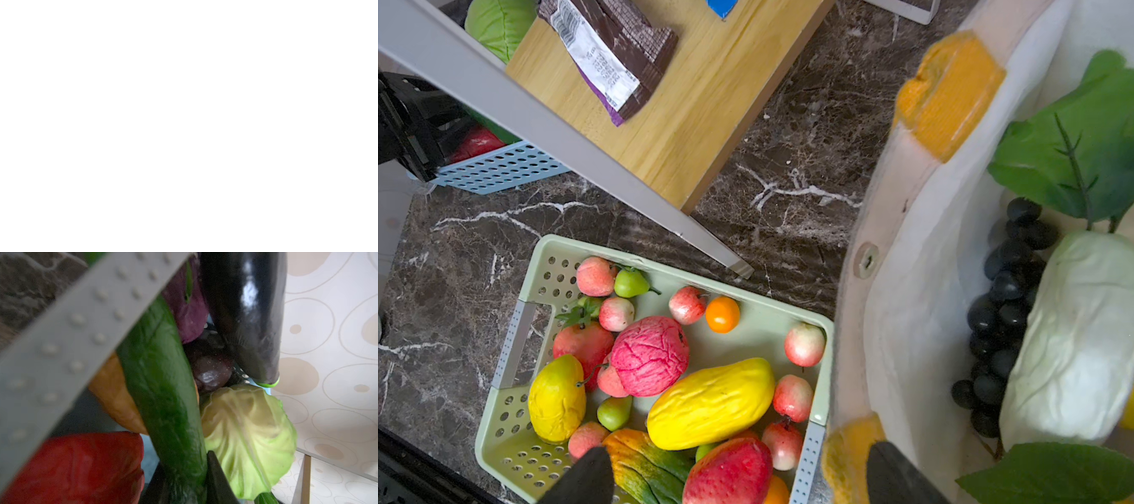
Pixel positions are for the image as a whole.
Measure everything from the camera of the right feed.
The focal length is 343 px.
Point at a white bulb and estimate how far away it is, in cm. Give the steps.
Pixel: (1079, 335)
Endpoints: (1052, 441), (1118, 234)
Span in pixels = √((1118 - 1052)² + (441 - 234)²) = 217 px
Actual span ≈ 10.3 cm
Distance from the camera = focal length × actual span / span in pixels = 343 × 10.3 / 217 = 16.3 cm
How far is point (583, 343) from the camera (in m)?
0.34
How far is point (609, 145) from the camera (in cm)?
21.6
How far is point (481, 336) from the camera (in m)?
0.45
